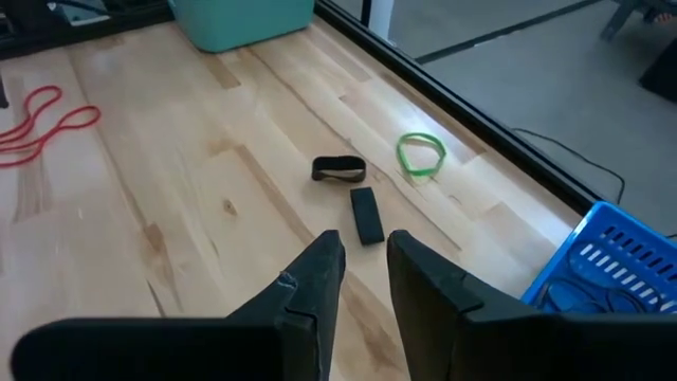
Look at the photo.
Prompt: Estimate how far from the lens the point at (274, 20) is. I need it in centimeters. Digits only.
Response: 47.9

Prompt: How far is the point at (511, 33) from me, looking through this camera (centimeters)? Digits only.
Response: 233.1

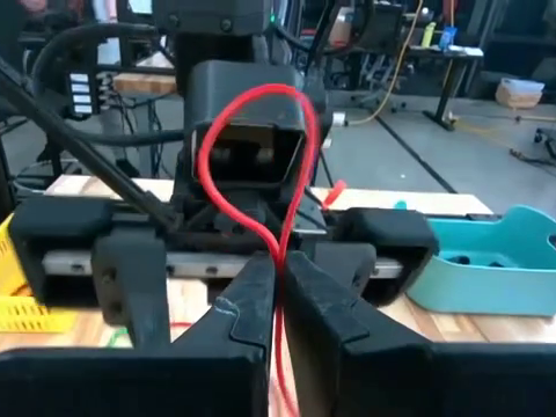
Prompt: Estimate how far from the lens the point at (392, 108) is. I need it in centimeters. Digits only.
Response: 450.4

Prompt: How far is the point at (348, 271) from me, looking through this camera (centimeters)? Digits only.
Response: 16.2

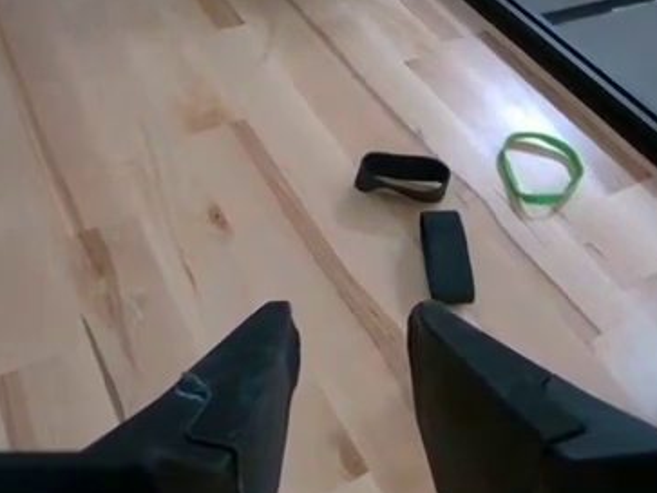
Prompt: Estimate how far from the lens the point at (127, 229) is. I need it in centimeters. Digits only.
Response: 31.5

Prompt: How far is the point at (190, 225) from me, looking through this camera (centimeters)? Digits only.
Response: 32.1

